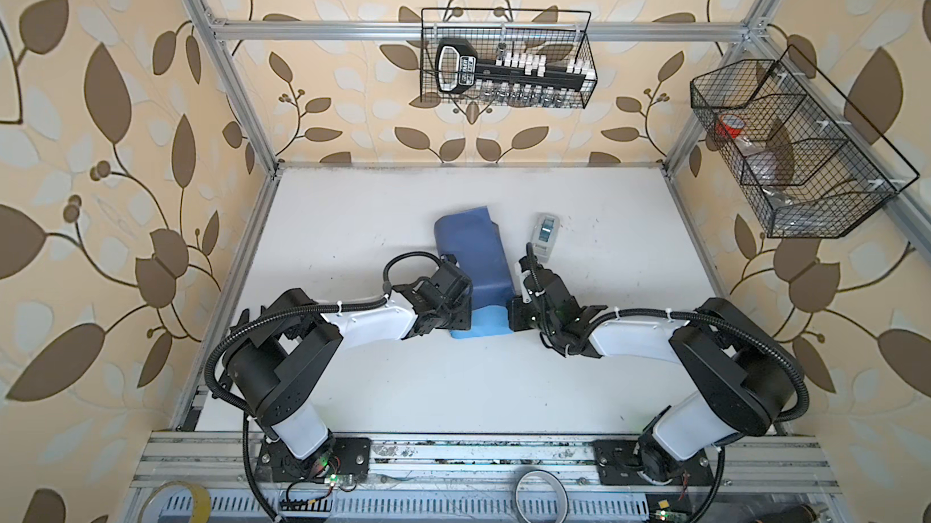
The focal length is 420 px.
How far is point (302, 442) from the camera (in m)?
0.60
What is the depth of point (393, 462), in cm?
76.5
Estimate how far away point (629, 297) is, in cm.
96.2
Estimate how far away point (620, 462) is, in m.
0.75
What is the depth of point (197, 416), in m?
0.81
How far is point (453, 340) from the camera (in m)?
0.90
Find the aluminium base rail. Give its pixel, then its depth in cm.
(481, 463), 76.4 cm
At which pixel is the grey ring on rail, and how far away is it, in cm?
(541, 499), 72.2 cm
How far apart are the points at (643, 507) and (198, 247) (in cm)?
100.3
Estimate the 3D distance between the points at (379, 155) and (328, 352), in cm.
84.6
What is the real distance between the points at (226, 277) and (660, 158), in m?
1.25
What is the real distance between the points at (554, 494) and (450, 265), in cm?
43.6
